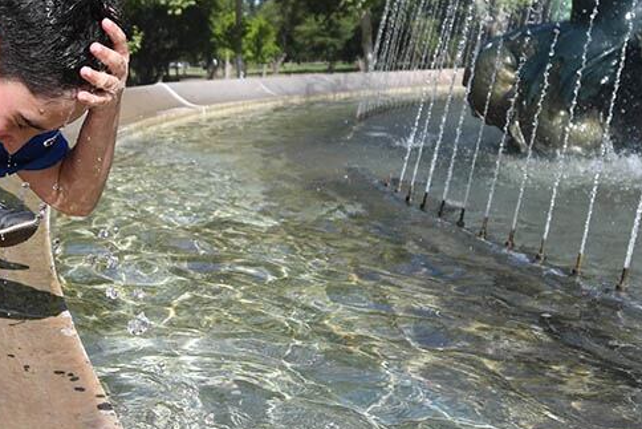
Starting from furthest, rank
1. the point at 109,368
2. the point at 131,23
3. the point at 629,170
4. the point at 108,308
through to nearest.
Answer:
the point at 131,23 > the point at 629,170 > the point at 108,308 > the point at 109,368

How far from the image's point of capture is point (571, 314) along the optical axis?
4.91m

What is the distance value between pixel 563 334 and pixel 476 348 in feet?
1.80

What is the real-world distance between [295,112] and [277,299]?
14.5 m

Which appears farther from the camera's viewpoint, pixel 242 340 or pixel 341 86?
pixel 341 86

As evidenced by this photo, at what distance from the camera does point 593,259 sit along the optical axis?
633 cm

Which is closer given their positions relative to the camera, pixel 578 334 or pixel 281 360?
pixel 281 360

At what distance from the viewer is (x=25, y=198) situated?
4.92m

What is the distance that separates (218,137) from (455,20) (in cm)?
2638

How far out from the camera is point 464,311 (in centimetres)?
477

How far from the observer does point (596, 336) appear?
4.54 m

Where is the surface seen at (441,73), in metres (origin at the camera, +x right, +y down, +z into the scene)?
(3.73, -4.47, 31.73)

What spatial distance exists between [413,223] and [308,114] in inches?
450

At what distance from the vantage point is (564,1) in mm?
16021

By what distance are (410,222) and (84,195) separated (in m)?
4.53

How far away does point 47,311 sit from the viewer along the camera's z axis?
296 centimetres

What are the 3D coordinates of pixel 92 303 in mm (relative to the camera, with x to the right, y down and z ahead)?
(-1031, 405, 4393)

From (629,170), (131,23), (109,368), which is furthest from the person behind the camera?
(131,23)

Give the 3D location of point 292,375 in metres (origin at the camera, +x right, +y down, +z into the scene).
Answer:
(-0.11, 0.58, 3.65)

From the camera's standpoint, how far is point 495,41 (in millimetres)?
11309

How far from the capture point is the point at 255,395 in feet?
11.2

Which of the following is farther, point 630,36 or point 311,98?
point 311,98

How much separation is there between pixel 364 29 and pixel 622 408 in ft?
111
